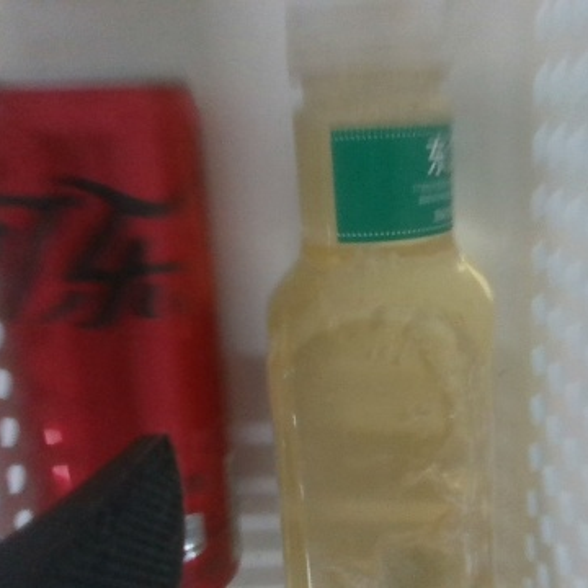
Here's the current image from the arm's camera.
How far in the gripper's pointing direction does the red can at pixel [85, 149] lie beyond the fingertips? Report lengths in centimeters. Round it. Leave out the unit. 10
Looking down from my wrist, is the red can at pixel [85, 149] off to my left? yes
